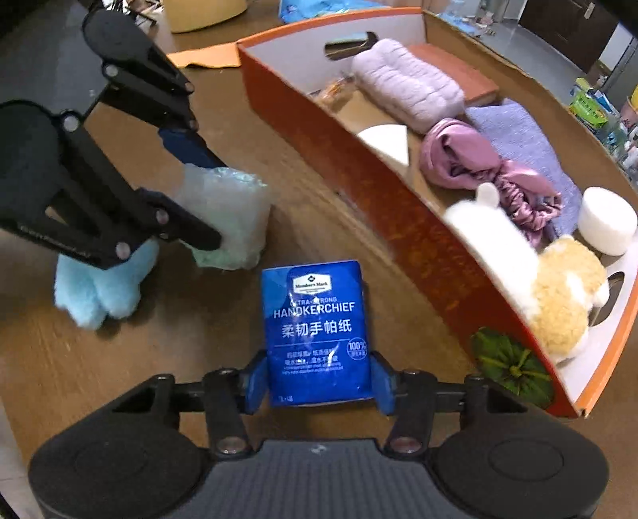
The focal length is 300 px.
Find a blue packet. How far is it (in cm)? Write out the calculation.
Position in the image: (313, 305)
Edges: (309, 264), (322, 402)
Span in pixels = sqrt((322 - 309)^2 + (402 - 264)^2) = 139 px
Real span: about 6.6 cm
Distance = focal length * real span / span in pixels = 300 * 6.6 / 139 = 14.2 cm
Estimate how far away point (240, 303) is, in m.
0.179
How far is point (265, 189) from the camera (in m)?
0.157
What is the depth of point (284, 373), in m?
0.133
